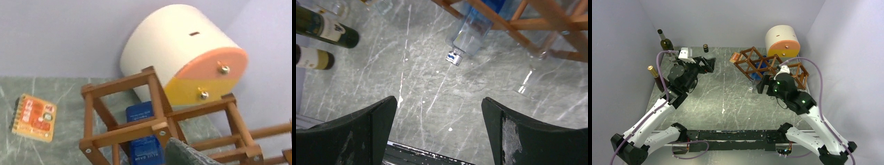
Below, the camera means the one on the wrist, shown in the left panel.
Query: Between the wine rack seen at [121, 135] and the wine bottle seen at [146, 151], what's the distance?
Result: ~0.157 metres.
Query: Given the wine rack seen at [121, 135] and the wine bottle seen at [146, 151], return the one farther from the camera.
Result: The wine bottle.
Query: What's the depth to the spot at [17, 34]?
Result: ~0.583 metres.
